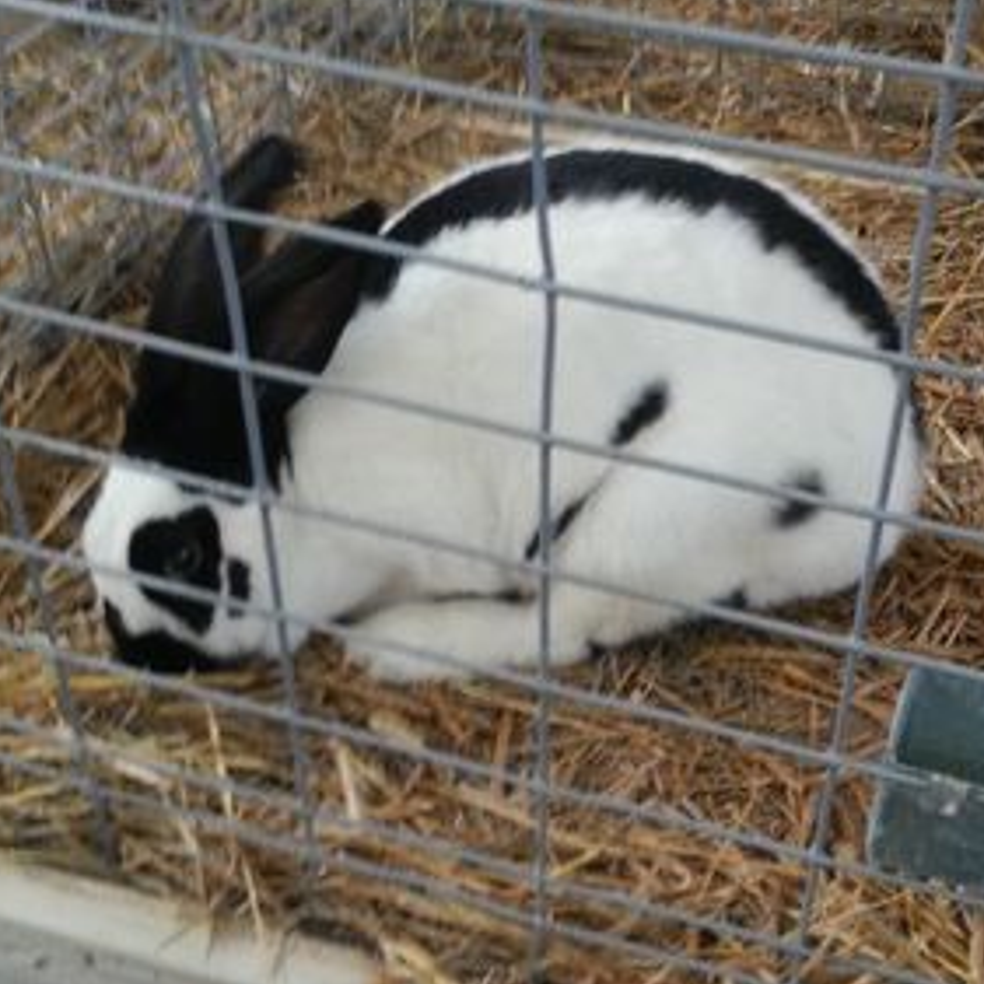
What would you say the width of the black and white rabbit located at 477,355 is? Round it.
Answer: Just about 23 cm.
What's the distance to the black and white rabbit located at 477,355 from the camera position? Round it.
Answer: About 126 cm.
